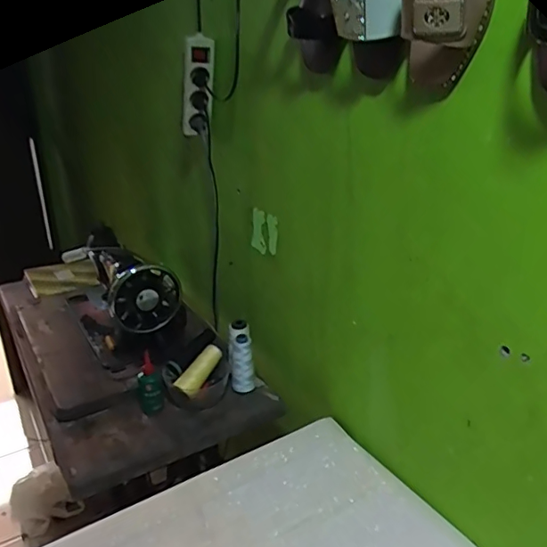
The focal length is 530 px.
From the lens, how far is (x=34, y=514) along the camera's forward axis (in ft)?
5.103

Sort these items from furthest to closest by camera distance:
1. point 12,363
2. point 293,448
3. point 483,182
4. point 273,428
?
point 12,363 → point 273,428 → point 293,448 → point 483,182

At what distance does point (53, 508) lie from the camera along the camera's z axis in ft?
5.050

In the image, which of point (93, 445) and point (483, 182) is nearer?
point (483, 182)

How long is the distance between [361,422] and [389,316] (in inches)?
8.12

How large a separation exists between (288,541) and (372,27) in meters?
0.648

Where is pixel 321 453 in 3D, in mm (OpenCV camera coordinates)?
(76, 288, 843)

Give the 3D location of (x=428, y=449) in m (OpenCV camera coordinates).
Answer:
(0.220, 0.249, 0.746)

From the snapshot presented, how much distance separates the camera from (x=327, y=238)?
841 mm

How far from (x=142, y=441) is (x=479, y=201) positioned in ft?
2.214

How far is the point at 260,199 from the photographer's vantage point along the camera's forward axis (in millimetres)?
978

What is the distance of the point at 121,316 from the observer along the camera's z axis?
1.004 meters

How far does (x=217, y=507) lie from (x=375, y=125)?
0.572m

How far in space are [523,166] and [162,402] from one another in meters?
0.710

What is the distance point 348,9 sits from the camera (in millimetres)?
566

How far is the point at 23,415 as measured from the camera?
2105mm

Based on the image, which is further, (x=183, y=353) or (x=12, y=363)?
(x=12, y=363)

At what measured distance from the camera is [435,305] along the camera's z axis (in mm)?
673

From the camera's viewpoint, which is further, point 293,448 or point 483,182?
point 293,448

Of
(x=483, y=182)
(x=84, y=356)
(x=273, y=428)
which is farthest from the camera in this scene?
(x=84, y=356)

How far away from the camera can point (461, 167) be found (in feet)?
1.880

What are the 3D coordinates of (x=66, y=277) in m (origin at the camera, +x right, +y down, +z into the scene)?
(-0.561, 0.011, 1.425)

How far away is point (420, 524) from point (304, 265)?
441 mm
